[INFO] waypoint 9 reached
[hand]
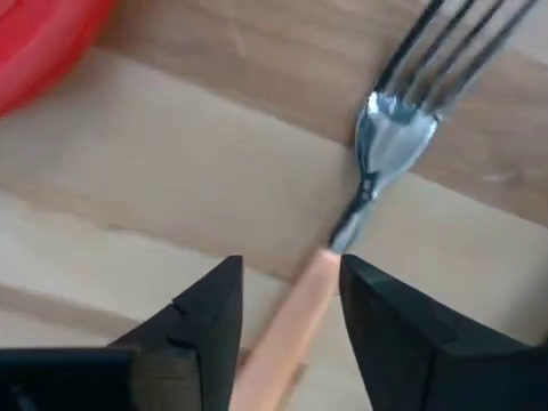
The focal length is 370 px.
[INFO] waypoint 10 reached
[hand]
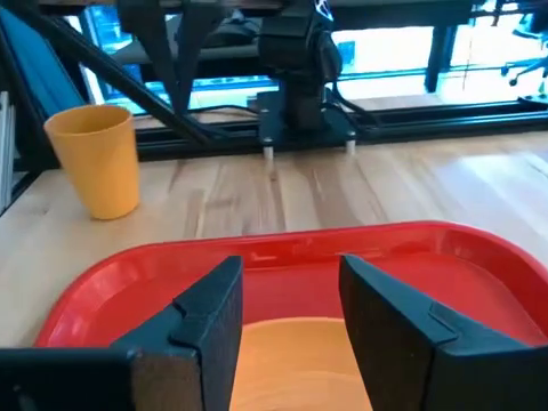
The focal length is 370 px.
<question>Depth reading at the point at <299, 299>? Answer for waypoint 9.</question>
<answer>Around 5.6 inches.</answer>
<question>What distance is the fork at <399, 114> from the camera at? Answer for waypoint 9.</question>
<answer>The fork at <399, 114> sits about 4.6 inches away.</answer>
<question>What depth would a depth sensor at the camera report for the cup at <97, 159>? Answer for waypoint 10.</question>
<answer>Roughly 14.0 inches.</answer>
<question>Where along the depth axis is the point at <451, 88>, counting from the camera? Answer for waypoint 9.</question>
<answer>4.5 inches or so.</answer>
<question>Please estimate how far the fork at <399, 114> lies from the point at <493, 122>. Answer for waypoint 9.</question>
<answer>The distance is about 1.2 inches.</answer>
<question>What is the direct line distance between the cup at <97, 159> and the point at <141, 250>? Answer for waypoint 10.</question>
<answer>I get 4.5 inches.</answer>
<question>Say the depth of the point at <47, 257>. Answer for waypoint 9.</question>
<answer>Around 4.9 inches.</answer>
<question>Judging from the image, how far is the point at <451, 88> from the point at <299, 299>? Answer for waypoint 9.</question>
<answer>3.5 inches or so.</answer>
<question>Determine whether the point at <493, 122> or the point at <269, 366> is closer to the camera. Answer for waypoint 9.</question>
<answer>The point at <493, 122> is in front.</answer>
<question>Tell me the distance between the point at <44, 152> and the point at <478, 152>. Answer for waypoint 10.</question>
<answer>The distance is about 21.7 inches.</answer>
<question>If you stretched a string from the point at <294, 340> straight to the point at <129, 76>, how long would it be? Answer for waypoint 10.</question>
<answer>My estimate is 14.5 inches.</answer>
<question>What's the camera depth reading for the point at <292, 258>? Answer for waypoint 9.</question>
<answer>Roughly 5.3 inches.</answer>
